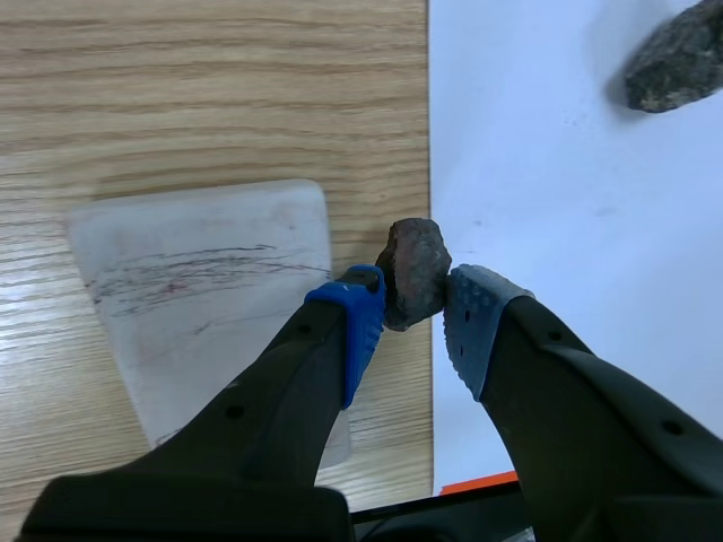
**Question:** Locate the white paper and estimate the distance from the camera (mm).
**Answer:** (x=565, y=203), 134 mm

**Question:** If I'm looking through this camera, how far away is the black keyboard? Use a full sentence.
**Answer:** I can't see the black keyboard here.

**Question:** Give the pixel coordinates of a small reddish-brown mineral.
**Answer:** (x=415, y=270)

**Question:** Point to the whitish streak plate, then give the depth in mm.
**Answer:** (x=205, y=306), 123 mm

